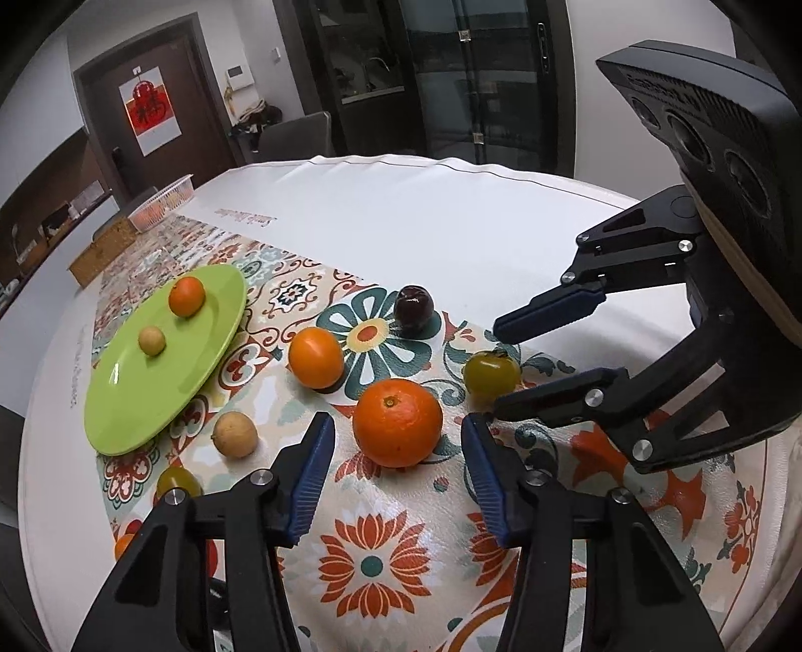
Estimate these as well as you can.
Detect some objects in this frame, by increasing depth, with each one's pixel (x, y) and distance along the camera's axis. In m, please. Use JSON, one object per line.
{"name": "small orange fruit", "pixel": [397, 423], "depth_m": 0.121}
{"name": "green cherry tomato", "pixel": [172, 477], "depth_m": 0.125}
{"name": "small orange fruit", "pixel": [316, 358], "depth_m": 0.162}
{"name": "small orange fruit", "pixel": [188, 295], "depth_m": 0.239}
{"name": "dark gray chair", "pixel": [308, 137], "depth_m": 0.621}
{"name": "white plastic basket", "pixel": [154, 210], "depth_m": 0.672}

